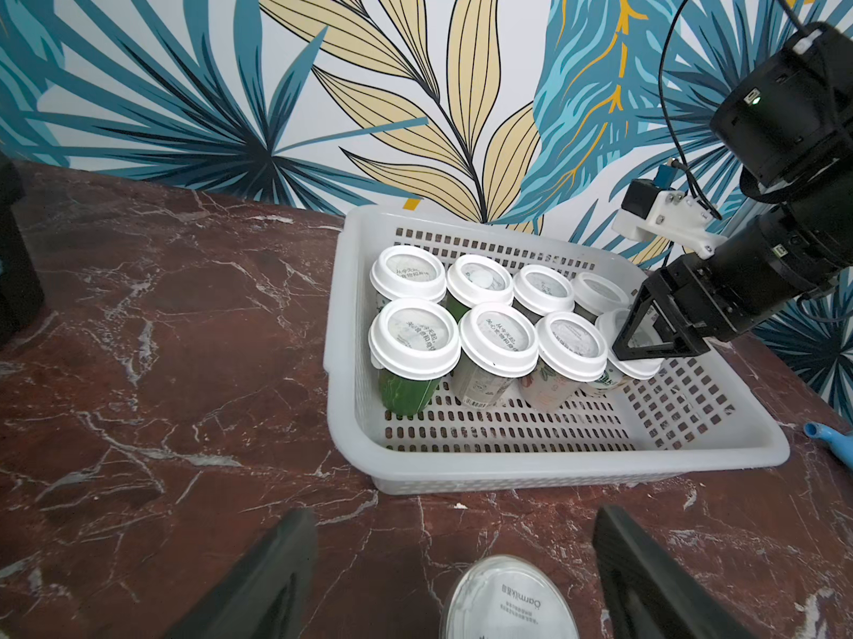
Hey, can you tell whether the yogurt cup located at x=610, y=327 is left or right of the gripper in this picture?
Right
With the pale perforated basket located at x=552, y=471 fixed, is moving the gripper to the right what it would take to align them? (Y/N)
Y
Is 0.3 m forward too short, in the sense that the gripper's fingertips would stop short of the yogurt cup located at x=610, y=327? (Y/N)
N
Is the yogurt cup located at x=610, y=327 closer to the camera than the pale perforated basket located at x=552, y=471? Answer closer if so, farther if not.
Farther
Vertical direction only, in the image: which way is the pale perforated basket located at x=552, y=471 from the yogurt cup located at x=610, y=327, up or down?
Down
